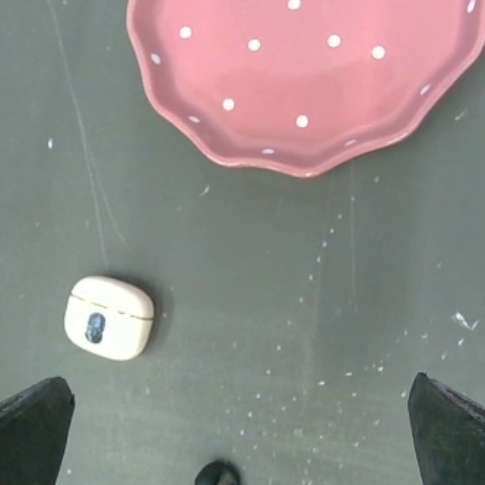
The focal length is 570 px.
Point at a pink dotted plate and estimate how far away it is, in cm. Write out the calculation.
Position in the image: (298, 66)
Endpoints: (140, 67), (468, 67)
Apparent size = 468 - 140 = 328 px
Actual size ≈ 17.4 cm
Depth = focal length × actual size / apparent size = 570 × 17.4 / 328 = 30.2 cm
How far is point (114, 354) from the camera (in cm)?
33.3
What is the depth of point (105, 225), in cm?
35.5
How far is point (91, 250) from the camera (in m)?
0.359
